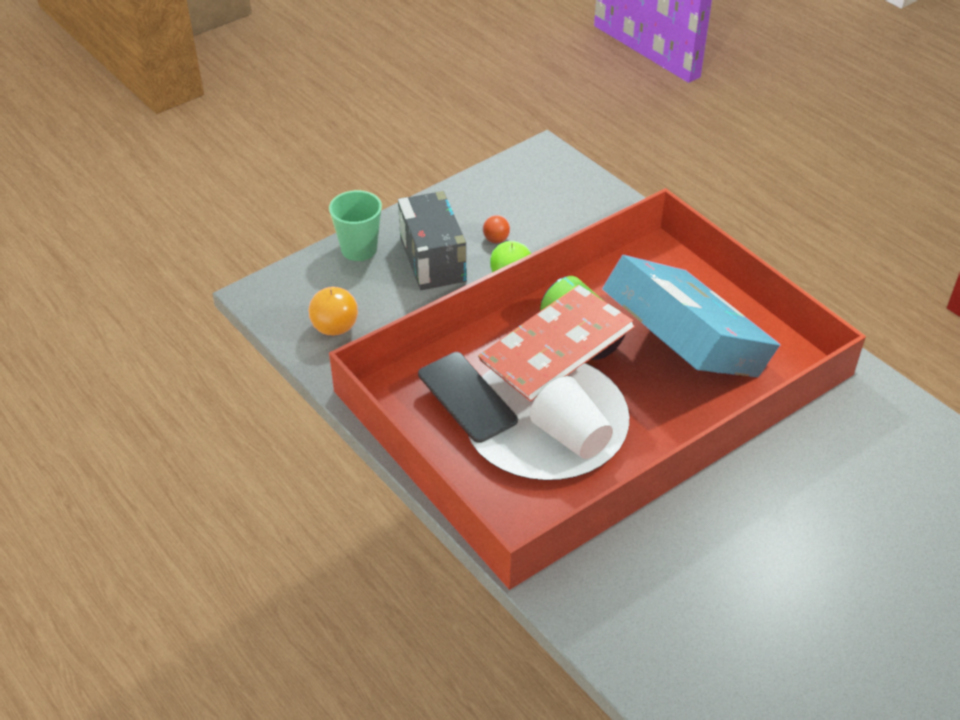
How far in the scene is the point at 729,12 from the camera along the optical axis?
12.107ft

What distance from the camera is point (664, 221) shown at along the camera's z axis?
192.2 cm

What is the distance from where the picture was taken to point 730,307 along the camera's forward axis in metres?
1.736

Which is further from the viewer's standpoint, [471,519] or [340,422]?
[340,422]

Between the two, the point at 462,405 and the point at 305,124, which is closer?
the point at 462,405

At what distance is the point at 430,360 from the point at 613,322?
0.882 ft

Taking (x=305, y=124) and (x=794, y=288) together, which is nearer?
(x=794, y=288)

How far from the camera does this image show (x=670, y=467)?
1.539 m

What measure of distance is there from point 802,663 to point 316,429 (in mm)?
1349

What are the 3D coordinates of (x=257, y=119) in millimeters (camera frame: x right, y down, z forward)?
(-594, -643, 3306)

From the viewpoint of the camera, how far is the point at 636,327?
1781mm

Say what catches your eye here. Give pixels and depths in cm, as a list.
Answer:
- box (690, 318): 160.1 cm
- phone (468, 397): 164.9 cm

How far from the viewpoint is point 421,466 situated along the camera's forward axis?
1539mm

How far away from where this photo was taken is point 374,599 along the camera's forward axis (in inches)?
88.64

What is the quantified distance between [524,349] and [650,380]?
189mm

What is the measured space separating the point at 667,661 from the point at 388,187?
75.41 inches

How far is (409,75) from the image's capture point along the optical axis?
345.4cm

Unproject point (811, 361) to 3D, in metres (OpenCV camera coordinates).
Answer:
(0.464, 0.002, 1.733)
